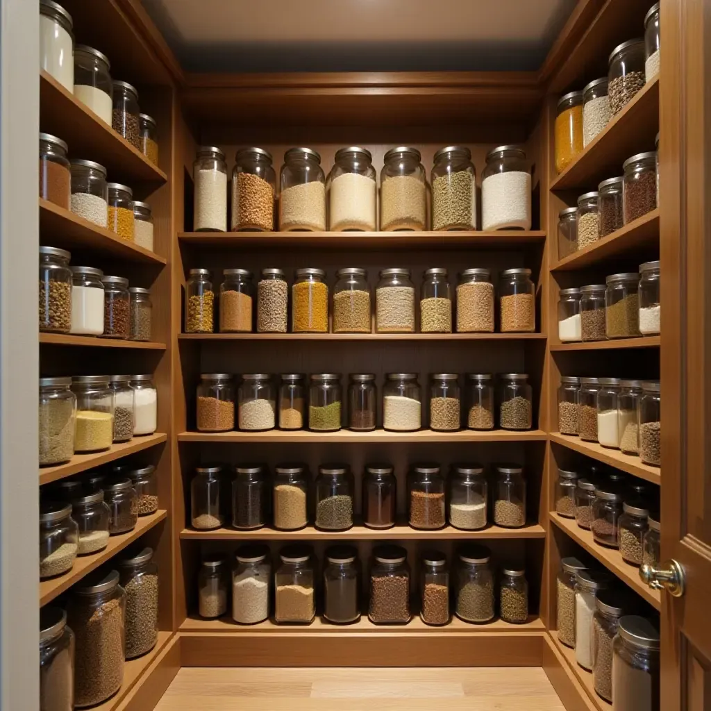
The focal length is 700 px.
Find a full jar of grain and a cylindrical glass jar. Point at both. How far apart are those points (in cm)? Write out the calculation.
Full jar of grain: at (55, 290), depth: about 160.5 cm
Cylindrical glass jar: at (302, 191), depth: about 216.4 cm
Difference across the image: about 63.8 cm
Depth difference = 216.4 - 160.5 = 55.9 cm
Straight-line distance = sqrt(difference across the image^2 + depth difference^2) = sqrt(63.8^2 + 55.9^2) = 84.8 cm
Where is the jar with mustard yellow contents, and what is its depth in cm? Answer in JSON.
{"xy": [568, 129], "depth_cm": 204.7}
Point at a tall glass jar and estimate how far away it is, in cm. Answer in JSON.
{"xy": [210, 190], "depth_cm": 217.0}
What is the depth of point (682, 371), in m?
1.35
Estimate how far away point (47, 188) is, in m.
1.60
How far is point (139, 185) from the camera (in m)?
2.15
